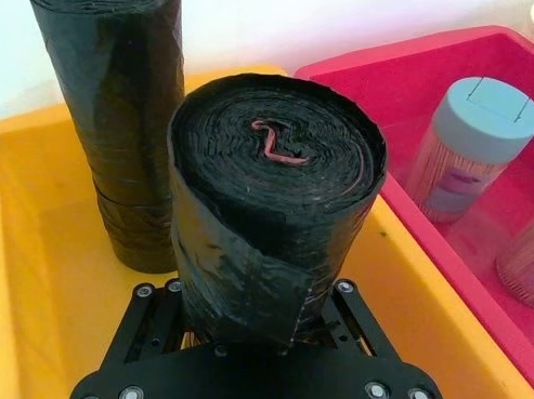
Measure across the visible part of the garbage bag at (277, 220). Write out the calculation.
Physical span: about 6.8 cm
Edges: (277, 76), (277, 343)
Apparent span = 343 - 76 = 267 px
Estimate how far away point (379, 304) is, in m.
0.210
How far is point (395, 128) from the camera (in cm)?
32.9
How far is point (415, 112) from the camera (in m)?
0.330
